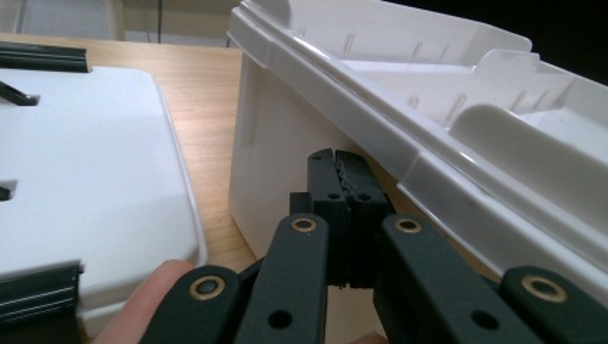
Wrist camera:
Is it the case that the point at <59, 116> is closer to the camera than the point at <152, 221>?
No.

Is it the case that the point at <327, 169> is closer to the camera than the point at <531, 314>?
No.

Is it the case that the point at <149, 245> is closer to the camera than the point at <313, 247>?
No.

Measure the point at <152, 221> to the point at <327, 169>, straight line.
0.110 metres.

